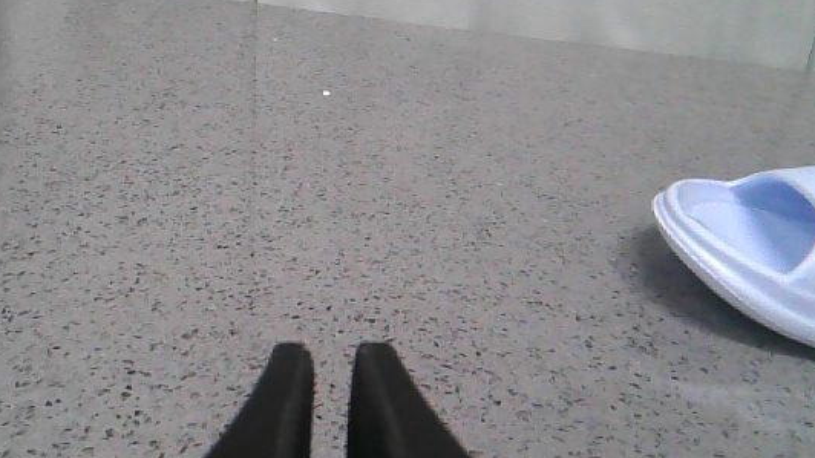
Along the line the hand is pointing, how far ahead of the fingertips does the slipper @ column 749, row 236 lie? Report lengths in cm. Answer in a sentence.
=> For the fingertips to be even with the slipper @ column 749, row 236, the arm must advance 17.0 cm.
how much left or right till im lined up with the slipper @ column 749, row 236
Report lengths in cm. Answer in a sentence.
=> Compared with the fingertips, the slipper @ column 749, row 236 sits off to the side by 16.3 cm right.
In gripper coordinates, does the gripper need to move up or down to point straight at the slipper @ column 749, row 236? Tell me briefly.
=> It's down in the gripper's frame.
